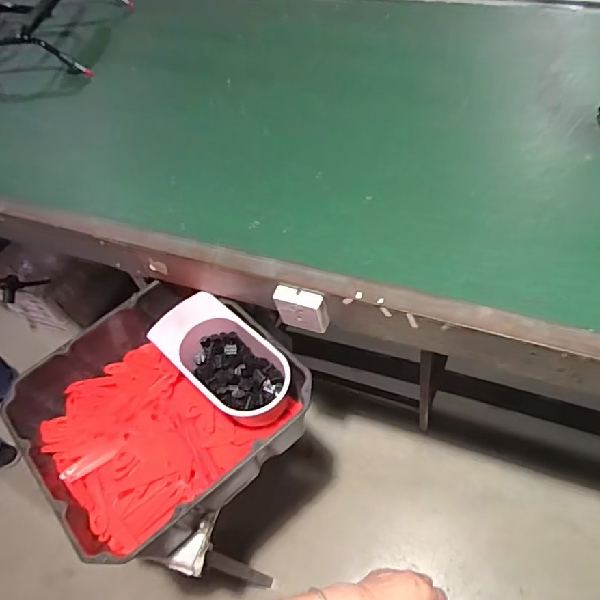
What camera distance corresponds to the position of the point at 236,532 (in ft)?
4.448

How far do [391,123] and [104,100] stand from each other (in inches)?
28.16

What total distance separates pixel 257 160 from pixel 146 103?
36.8 centimetres

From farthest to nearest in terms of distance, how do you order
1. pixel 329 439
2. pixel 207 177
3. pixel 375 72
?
pixel 329 439
pixel 375 72
pixel 207 177

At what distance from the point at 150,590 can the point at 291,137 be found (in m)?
1.234

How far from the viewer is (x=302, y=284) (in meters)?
0.827

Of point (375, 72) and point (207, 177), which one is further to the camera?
point (375, 72)

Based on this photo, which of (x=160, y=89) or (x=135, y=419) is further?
(x=160, y=89)

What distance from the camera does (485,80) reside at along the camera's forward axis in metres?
1.124

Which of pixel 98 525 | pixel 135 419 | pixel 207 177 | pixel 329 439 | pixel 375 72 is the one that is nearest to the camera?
pixel 98 525

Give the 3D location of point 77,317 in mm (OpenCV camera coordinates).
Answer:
(-756, 67, 1756)

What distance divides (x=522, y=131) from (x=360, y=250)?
456 millimetres

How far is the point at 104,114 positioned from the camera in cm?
126.9

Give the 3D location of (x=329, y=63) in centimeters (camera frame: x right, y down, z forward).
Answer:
(8.0, -57.9, 123.3)

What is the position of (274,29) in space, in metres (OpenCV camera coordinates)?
(-0.058, -0.688, 1.300)

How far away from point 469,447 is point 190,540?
85.8cm

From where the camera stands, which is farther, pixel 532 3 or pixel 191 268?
pixel 532 3

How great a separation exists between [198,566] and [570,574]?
0.995 metres

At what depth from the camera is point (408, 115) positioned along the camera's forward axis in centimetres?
111.9

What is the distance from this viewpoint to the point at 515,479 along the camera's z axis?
1.292 meters

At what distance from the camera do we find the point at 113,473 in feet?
2.740

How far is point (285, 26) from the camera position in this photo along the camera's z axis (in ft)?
4.298

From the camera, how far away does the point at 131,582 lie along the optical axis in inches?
52.60
